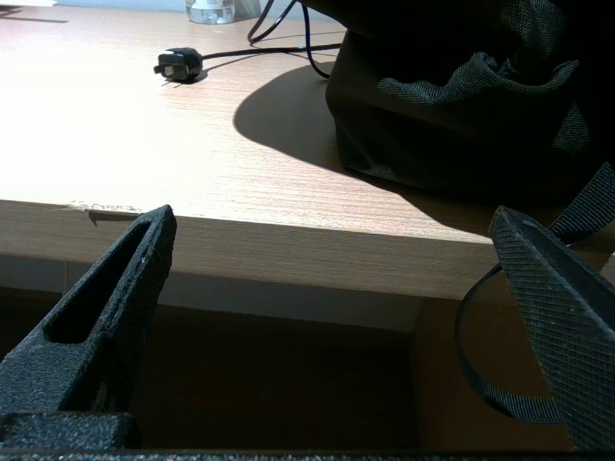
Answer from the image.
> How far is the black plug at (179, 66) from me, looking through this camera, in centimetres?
37.3 centimetres
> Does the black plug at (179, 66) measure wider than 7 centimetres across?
nope
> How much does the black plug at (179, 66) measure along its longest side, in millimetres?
39 millimetres
